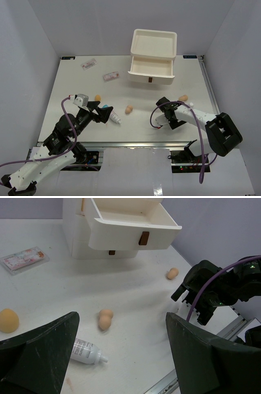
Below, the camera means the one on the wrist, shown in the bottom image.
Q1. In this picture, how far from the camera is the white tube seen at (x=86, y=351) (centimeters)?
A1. roughly 34.7 centimeters

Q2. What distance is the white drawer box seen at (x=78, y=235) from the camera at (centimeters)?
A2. roughly 48.5 centimeters

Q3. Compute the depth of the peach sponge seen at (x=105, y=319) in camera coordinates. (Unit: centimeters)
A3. roughly 42.2 centimeters

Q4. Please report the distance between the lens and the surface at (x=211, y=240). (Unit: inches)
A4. roughly 29.5 inches

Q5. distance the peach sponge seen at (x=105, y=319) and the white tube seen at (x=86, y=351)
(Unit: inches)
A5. roughly 4.0 inches

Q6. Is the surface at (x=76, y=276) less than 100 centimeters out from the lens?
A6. yes

